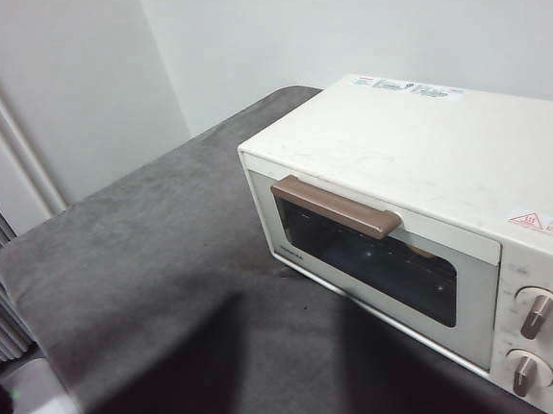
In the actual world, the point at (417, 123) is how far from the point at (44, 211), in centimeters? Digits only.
147.9

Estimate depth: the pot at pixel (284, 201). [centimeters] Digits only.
Not in frame

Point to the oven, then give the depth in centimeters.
(435, 162), 38.3cm

